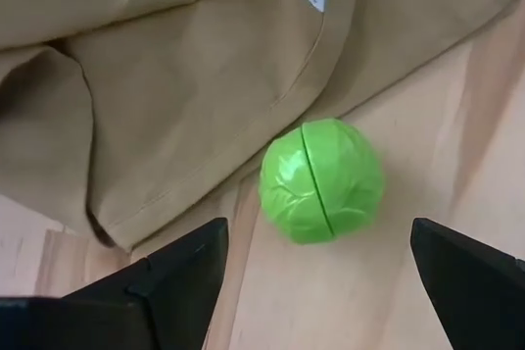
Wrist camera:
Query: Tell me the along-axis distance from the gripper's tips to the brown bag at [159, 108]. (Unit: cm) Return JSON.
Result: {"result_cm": 5.4}
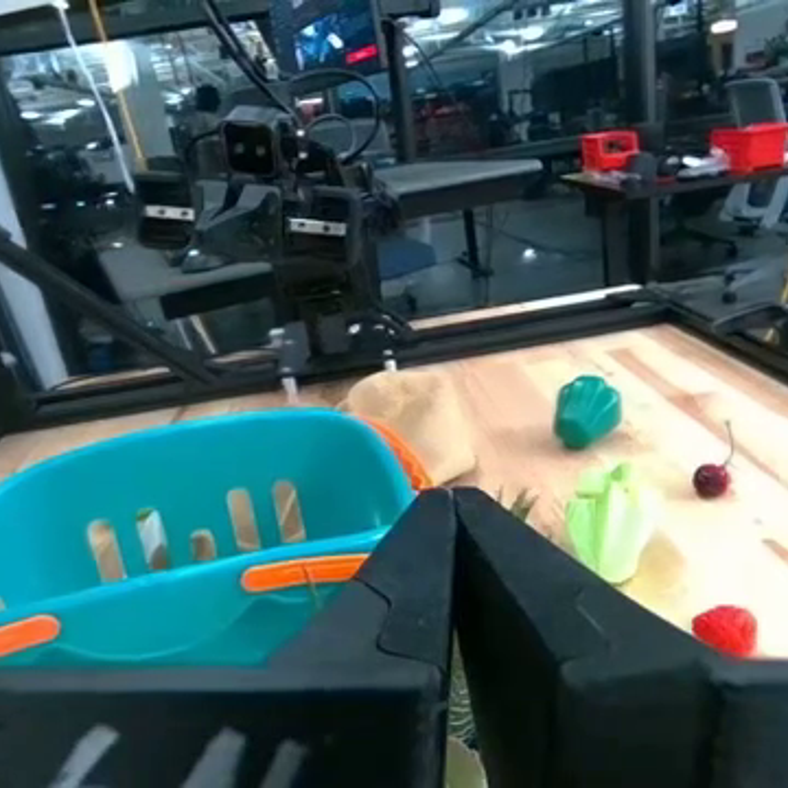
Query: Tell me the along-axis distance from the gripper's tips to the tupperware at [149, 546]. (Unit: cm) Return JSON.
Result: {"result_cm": 25.4}
